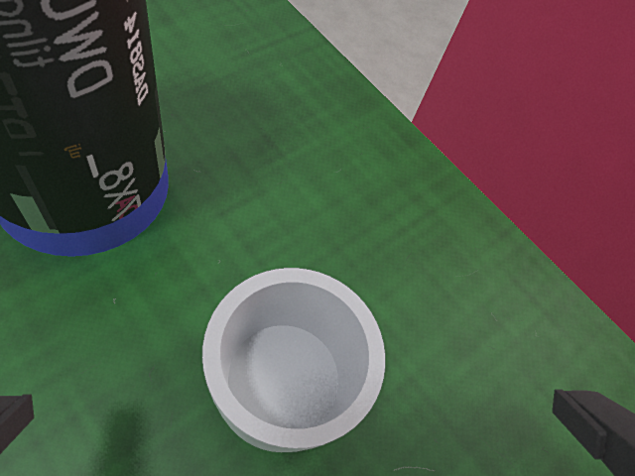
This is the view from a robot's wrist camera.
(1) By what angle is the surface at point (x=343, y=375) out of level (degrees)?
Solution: 83 degrees
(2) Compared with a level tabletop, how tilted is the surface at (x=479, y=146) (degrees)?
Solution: 90 degrees
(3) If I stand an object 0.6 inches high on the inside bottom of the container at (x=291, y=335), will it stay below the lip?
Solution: yes
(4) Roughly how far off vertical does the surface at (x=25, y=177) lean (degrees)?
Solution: 0 degrees
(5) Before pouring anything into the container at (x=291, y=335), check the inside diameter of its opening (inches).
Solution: 1.5 inches
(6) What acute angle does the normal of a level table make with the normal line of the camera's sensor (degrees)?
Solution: 31 degrees
